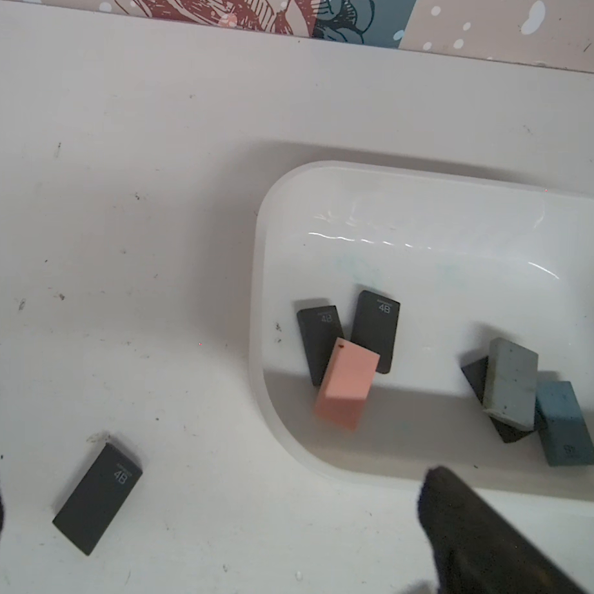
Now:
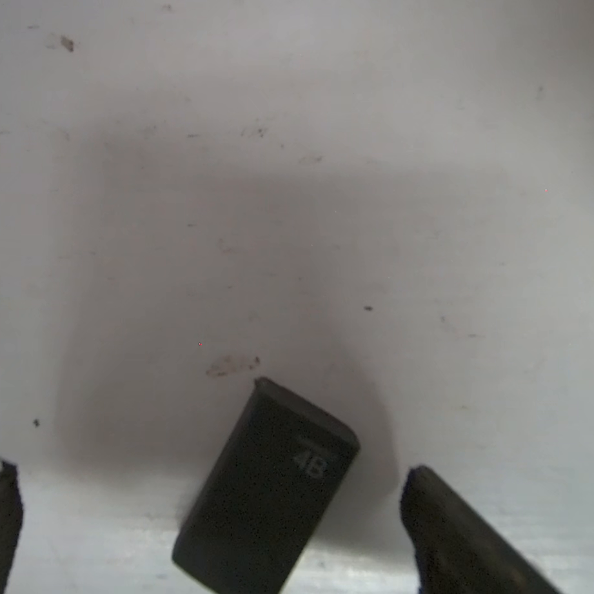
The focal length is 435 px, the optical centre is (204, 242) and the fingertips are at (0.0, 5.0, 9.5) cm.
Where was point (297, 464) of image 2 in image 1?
[115, 477]
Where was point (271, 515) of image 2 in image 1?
[100, 502]
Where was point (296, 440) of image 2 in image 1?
[116, 465]
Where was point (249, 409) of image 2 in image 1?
[100, 454]
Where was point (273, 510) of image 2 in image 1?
[101, 500]
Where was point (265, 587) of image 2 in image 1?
[92, 539]
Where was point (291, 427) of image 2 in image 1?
[115, 459]
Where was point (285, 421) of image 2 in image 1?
[113, 456]
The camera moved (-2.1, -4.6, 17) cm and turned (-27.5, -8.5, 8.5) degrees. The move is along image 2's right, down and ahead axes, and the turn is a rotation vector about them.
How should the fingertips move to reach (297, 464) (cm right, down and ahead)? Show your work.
Match in image 1: (115, 477)
Lens distortion: small
Without the rotation = (115, 477) rotated by (27.5, 8.5, -8.5) degrees = (205, 252)
Disparity in y = 252 − 464 = -212 px
Pixels from centre = 252 − 242 = 10 px
Depth = (focal length × move down − pixels from centre × move ahead) ÷ disparity = (435 × (-4.6) − 10 × 17) ÷ (-212) = (-2001 − 170) ÷ (-212) = -2171 ÷ (-212) = 10.2 cm
Right of the camera ≈ 2.2 cm
Down from the camera ≈ 4.9 cm
From the fingertips = (right, down, depth) − fingertips = (2.2, 4.9, 10.2) − (0.0, 5.0, 9.5) = (2.2, -0.1, 0.7) cm
If I closed now, would that point be between the fingertips? maybe
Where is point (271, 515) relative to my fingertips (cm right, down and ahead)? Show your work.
Match in image 1: (100, 502)
Lens distortion: small
Without the rotation = (100, 502) rotated by (27.5, 8.5, -8.5) degrees = (196, 272)
Disparity in y = 272 − 515 = -243 px
Pixels from centre = 272 − 242 = 30 px
Depth = (focal length × move down − pixels from centre × move ahead) ÷ disparity = (435 × (-4.6) − 30 × 17) ÷ (-243) = (-2001 − 510) ÷ (-243) = -2511 ÷ (-243) = 10.3 cm
Right of the camera ≈ 1.6 cm
Down from the camera ≈ 6.1 cm
From the fingertips = (right, down, depth) − fingertips = (1.6, 6.1, 10.3) − (0.0, 5.0, 9.5) = (1.6, 1.1, 0.8) cm
If I closed now, would that point be between the fingertips? maybe
